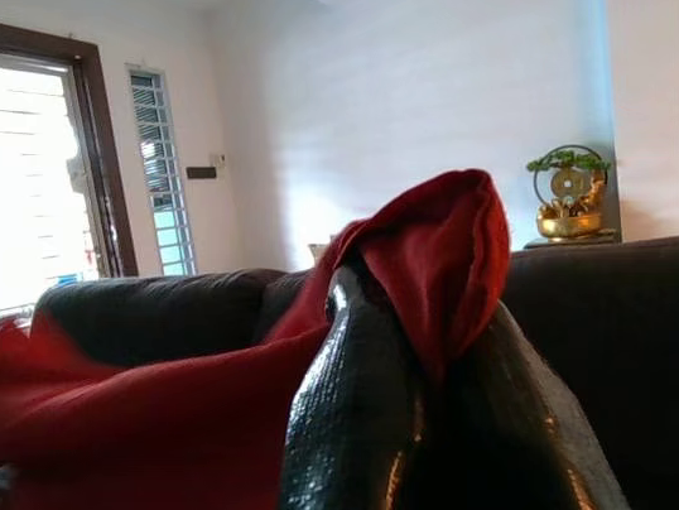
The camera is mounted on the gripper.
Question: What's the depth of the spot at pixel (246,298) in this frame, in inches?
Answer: 32.1in

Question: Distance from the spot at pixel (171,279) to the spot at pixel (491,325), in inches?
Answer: 37.2in

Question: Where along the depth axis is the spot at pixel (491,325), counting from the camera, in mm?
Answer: 63mm

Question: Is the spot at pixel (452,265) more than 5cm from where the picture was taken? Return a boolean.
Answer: True

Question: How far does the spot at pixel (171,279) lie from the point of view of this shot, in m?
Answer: 0.947m

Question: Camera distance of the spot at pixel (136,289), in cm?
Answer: 95.3cm

